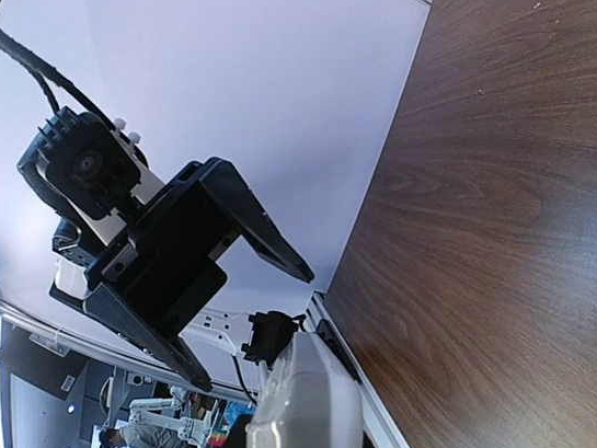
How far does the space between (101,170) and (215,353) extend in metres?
0.71

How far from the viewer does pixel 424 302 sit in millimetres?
414

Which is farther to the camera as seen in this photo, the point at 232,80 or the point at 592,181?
the point at 232,80

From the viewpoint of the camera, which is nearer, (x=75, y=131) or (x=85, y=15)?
(x=75, y=131)

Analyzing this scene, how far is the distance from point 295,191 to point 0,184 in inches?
26.22

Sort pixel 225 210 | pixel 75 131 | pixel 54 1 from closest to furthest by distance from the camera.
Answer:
1. pixel 75 131
2. pixel 225 210
3. pixel 54 1

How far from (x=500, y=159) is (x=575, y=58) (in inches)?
5.48

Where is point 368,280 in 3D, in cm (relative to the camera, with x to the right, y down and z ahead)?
(11.1, 9.0, 57.8)

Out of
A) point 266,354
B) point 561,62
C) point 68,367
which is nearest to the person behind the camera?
point 561,62

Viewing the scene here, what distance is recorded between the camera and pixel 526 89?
337mm

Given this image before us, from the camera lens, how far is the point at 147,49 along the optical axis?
0.66 m

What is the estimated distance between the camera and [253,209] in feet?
0.59

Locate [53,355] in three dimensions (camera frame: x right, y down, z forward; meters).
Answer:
(-0.627, 0.334, 0.765)

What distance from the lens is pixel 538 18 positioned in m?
0.33

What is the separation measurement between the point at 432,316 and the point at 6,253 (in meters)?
0.87

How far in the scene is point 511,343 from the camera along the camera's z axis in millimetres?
268

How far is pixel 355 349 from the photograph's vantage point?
534 mm

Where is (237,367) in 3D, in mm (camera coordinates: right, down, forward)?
(-132, 310, 755)

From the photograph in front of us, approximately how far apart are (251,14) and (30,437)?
536.9 centimetres

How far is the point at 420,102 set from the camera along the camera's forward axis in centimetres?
60.1

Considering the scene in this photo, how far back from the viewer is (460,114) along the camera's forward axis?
0.46 metres

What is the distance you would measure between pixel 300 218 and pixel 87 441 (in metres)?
5.72

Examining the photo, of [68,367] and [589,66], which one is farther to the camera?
[68,367]
